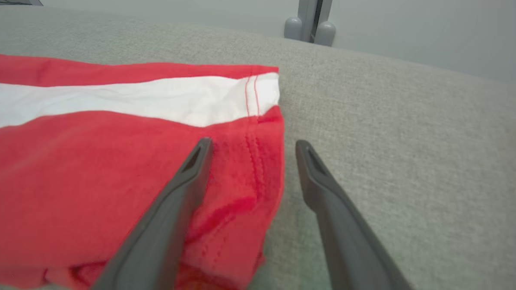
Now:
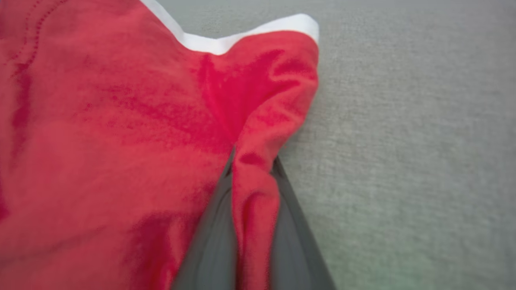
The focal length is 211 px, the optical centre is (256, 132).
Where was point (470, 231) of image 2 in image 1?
out of view
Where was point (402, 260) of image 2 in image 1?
out of view
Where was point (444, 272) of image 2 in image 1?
out of view
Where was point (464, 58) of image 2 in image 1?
[450, 220]
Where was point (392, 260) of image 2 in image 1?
out of view
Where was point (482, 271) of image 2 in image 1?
out of view
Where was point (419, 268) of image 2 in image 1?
out of view
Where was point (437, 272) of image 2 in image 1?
out of view
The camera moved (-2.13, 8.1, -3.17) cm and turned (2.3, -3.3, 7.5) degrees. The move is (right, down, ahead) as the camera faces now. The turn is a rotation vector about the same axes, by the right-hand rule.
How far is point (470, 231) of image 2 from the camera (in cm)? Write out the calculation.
In image 1: out of view, so can't triangulate
Depth: about 7.1 cm
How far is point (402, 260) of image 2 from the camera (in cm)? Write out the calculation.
In image 1: out of view, so can't triangulate
Depth: about 7.0 cm
